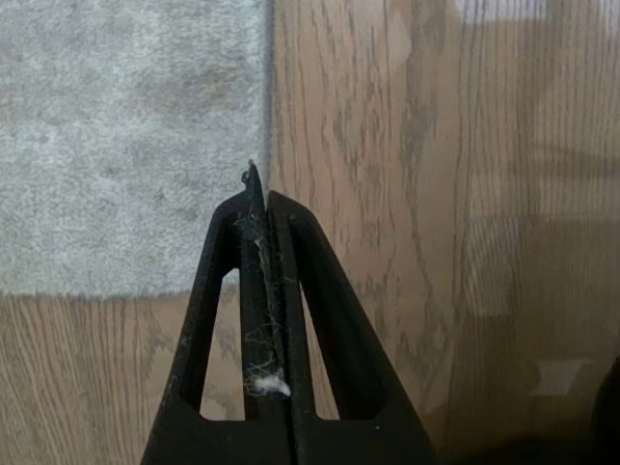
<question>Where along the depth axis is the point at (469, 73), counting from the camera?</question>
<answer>19.0in</answer>
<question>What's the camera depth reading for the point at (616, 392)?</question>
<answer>22.0in</answer>
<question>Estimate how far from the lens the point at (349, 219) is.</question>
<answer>20.1in</answer>
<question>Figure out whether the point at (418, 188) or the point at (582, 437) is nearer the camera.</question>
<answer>the point at (418, 188)</answer>
